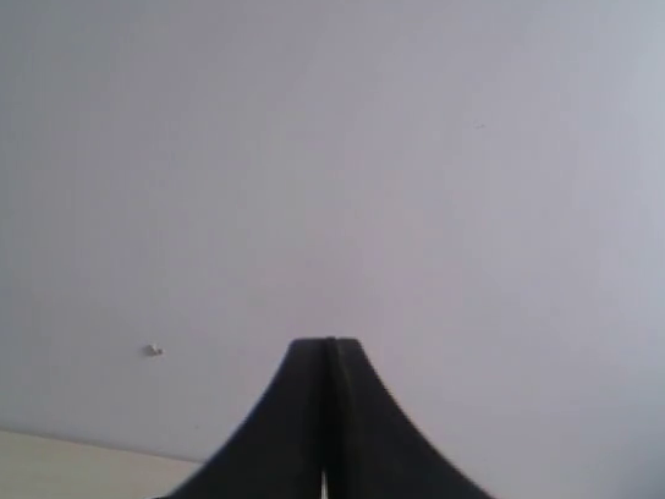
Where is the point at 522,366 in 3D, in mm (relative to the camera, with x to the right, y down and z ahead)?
(274, 168, 888)

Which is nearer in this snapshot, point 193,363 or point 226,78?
point 226,78

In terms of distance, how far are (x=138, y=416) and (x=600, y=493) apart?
2.520 ft

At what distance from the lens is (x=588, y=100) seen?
77.0 cm

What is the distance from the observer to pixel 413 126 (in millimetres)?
705

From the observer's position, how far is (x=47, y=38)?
0.557 m

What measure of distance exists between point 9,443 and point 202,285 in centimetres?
26.0

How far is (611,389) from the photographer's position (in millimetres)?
975

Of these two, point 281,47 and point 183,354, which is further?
point 183,354

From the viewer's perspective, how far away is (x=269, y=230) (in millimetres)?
698

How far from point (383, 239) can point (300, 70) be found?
23.0 centimetres

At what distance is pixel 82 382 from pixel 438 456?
690mm

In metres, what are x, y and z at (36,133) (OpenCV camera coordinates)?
(-0.290, -0.113, 0.584)

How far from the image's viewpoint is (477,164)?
74.7 cm

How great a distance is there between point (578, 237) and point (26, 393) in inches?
28.38

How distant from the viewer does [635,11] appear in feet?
2.455

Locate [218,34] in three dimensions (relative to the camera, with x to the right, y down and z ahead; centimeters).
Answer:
(-11.6, -21.9, 60.4)

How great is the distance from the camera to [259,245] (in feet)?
2.302

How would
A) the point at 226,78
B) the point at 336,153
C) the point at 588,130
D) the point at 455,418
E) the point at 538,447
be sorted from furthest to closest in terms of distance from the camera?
the point at 538,447 → the point at 455,418 → the point at 588,130 → the point at 336,153 → the point at 226,78

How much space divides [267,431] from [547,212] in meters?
0.782

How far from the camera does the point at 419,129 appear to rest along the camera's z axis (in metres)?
0.708

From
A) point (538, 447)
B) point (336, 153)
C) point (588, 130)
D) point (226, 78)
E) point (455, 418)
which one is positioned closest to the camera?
point (226, 78)
